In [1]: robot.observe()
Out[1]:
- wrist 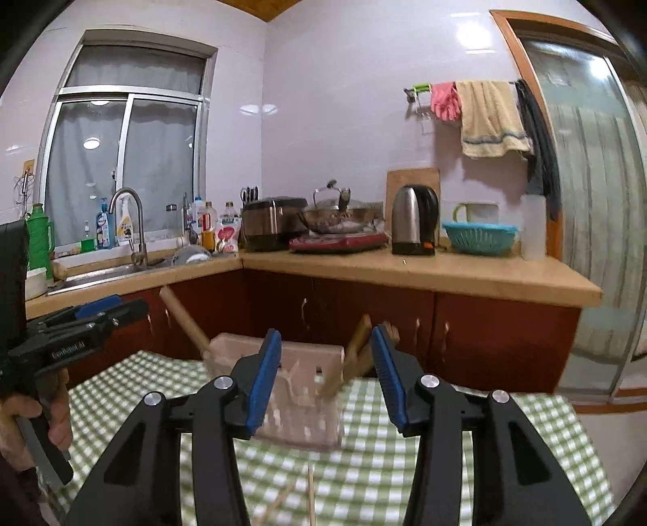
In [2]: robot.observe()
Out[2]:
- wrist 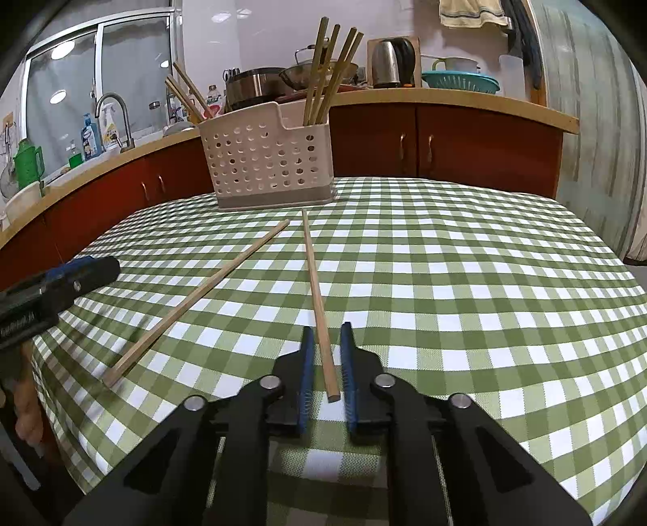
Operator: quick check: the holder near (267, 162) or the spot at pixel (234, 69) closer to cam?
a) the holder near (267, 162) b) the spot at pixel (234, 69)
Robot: a) the holder near (267, 162)
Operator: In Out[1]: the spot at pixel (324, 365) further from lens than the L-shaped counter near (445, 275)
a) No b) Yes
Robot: a) No
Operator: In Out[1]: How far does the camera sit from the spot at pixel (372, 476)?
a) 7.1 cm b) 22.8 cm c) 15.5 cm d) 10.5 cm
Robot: b) 22.8 cm
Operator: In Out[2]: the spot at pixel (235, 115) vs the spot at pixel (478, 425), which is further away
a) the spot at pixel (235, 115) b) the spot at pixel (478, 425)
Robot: a) the spot at pixel (235, 115)
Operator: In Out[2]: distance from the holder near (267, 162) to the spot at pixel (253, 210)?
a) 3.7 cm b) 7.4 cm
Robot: b) 7.4 cm
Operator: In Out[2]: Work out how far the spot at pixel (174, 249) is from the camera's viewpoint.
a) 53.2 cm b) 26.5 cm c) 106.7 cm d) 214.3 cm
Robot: b) 26.5 cm
